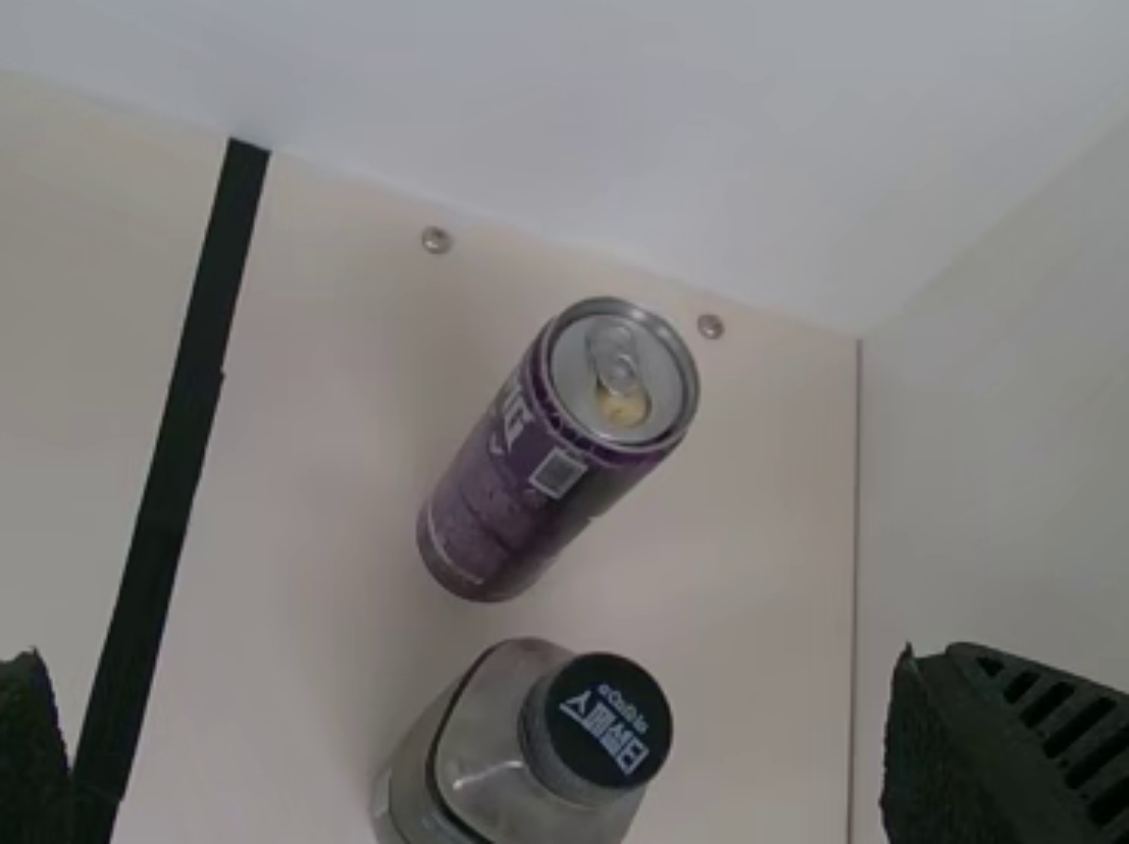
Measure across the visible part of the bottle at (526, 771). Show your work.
Real size ≈ 7.2 cm
Opposite edges: (424, 715), (628, 826)
Size in pixels = √((628 − 424)² + (826 − 715)²) = 232 px
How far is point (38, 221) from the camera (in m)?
0.48
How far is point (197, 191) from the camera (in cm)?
51.3
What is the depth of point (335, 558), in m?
0.48
